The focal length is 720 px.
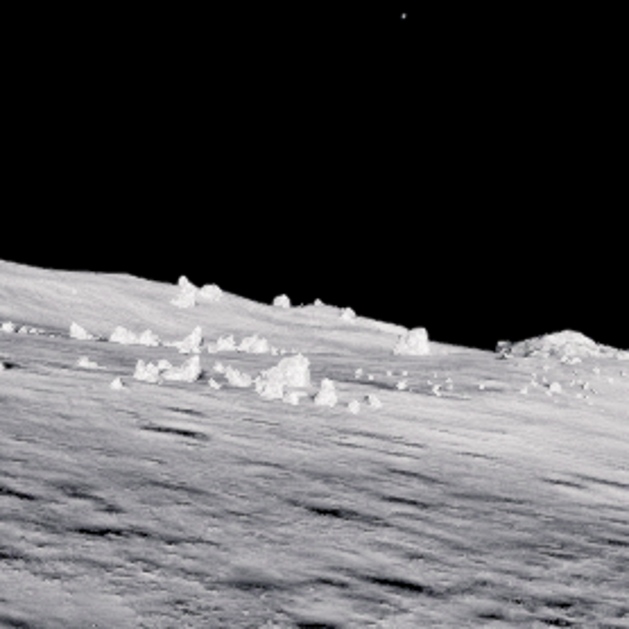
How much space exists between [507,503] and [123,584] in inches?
380

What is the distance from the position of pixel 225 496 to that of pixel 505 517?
5522 millimetres

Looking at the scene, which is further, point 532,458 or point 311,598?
point 532,458

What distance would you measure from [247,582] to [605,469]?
16.4 metres

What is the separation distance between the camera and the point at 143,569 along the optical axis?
7814mm

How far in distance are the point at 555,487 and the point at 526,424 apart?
10.7 meters

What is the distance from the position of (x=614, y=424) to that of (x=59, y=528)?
28.9 m

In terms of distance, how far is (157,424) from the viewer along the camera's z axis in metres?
17.3

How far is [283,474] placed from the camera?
46.3ft

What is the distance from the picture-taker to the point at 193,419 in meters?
18.7

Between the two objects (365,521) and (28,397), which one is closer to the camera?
(365,521)

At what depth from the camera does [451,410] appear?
2786 cm

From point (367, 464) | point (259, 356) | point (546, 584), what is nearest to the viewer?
point (546, 584)

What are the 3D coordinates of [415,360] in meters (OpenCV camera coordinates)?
(6.34, 3.11, 44.40)

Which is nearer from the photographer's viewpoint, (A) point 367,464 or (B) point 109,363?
(A) point 367,464

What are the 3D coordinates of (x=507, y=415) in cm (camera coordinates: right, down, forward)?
(807, 432, 2933)

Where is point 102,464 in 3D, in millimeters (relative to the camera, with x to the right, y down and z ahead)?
(-3544, 2618, 12355)

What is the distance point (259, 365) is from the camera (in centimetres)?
3397

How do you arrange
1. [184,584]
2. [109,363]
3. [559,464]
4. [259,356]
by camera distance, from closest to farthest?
[184,584]
[559,464]
[109,363]
[259,356]

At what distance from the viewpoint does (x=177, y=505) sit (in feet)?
34.7

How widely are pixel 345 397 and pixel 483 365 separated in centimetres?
1913

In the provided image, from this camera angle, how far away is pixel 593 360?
48.7 m

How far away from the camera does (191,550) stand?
28.4ft
